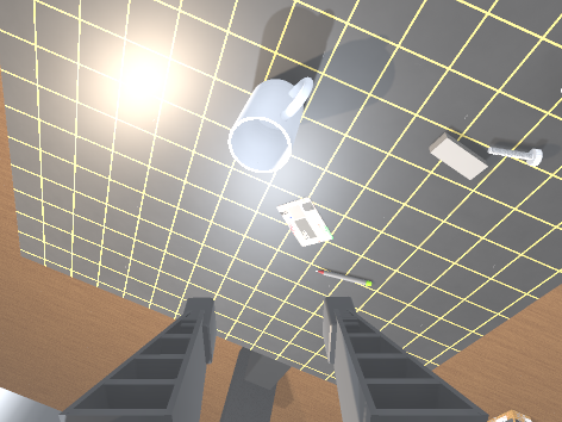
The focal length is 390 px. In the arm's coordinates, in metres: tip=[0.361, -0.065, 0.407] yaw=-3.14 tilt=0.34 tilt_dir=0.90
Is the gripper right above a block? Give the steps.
Block: at (457, 156)
Spot straight below the gripper: (333, 41)
Error right in the image: about 0.155 m
Error up in the image: about -0.120 m
Image right, in the arm's axes = (cos(yaw), sin(yaw)) = (cos(-3.14), sin(-3.14)) = (-1.000, -0.002)
Image up, in the arm's axes = (-sin(yaw), cos(yaw)) = (0.002, -1.000)
Move = error right * image right + error up * image up = 0.155 * (-1.000, -0.002) + (-0.120) * (0.002, -1.000) = (-0.155, 0.120) m
New position = tip + move = (0.361, -0.065) + (-0.155, 0.120) = (0.206, 0.055) m
Distance to move = sqrt((-0.155)^2 + 0.120^2) = 0.196 m
Lined up (within 0.02 m)? 0.196 >= 0.02, so no
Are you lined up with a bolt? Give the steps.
Bolt: at (528, 156)
Spot straight below the gripper: (333, 41)
Error right in the image: about 0.226 m
Error up in the image: about -0.113 m
Image right, in the arm's axes = (cos(yaw), sin(yaw)) = (cos(-3.14), sin(-3.14)) = (-1.000, -0.002)
Image up, in the arm's axes = (-sin(yaw), cos(yaw)) = (0.002, -1.000)
Move = error right * image right + error up * image up = 0.226 * (-1.000, -0.002) + (-0.113) * (0.002, -1.000) = (-0.226, 0.113) m
New position = tip + move = (0.361, -0.065) + (-0.226, 0.113) = (0.135, 0.048) m
Distance to move = sqrt((-0.226)^2 + 0.113^2) = 0.253 m
Lined up (within 0.02 m)? 0.253 >= 0.02, so no
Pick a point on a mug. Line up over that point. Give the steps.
Mug: at (262, 136)
Spot straight below the gripper: (333, 41)
Error right in the image: about -0.074 m
Error up in the image: about -0.107 m
Image right, in the arm's axes = (cos(yaw), sin(yaw)) = (cos(-3.14), sin(-3.14)) = (-1.000, -0.002)
Image up, in the arm's axes = (-sin(yaw), cos(yaw)) = (0.002, -1.000)
Move = error right * image right + error up * image up = -0.074 * (-1.000, -0.002) + (-0.107) * (0.002, -1.000) = (0.074, 0.107) m
New position = tip + move = (0.361, -0.065) + (0.074, 0.107) = (0.435, 0.042) m
Distance to move = sqrt(0.074^2 + 0.107^2) = 0.130 m
Lined up to begin with (within 0.02 m)? 0.130 >= 0.02, so no
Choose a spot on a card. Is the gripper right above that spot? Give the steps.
Card: at (305, 222)
Spot straight below the gripper: (333, 41)
Error right in the image: about -0.018 m
Error up in the image: about -0.263 m
Image right, in the arm's axes = (cos(yaw), sin(yaw)) = (cos(-3.14), sin(-3.14)) = (-1.000, -0.002)
Image up, in the arm's axes = (-sin(yaw), cos(yaw)) = (0.002, -1.000)
Move = error right * image right + error up * image up = -0.018 * (-1.000, -0.002) + (-0.263) * (0.002, -1.000) = (0.017, 0.263) m
New position = tip + move = (0.361, -0.065) + (0.017, 0.263) = (0.378, 0.198) m
Distance to move = sqrt(0.017^2 + 0.263^2) = 0.264 m
Lined up (within 0.02 m)? 0.264 >= 0.02, so no
